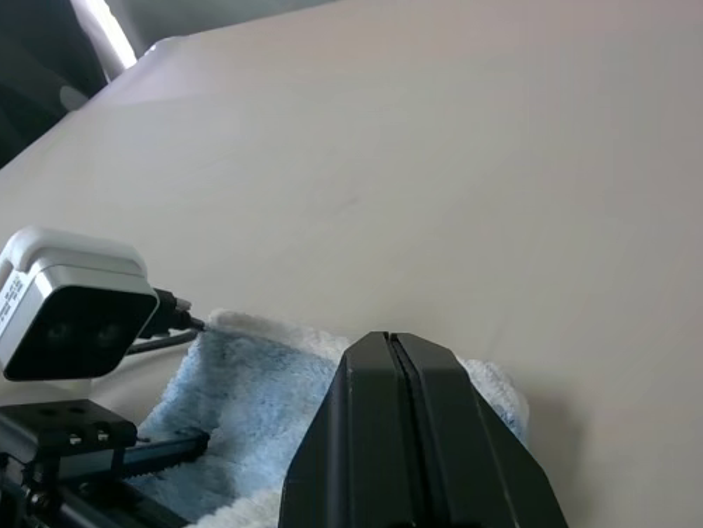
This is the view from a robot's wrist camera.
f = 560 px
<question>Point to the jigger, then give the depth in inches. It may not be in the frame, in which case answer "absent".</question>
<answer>absent</answer>
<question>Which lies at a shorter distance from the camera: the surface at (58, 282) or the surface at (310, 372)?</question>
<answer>The surface at (58, 282)</answer>
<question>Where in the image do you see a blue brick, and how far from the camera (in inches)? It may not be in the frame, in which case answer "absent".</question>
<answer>absent</answer>
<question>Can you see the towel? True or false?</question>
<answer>True</answer>
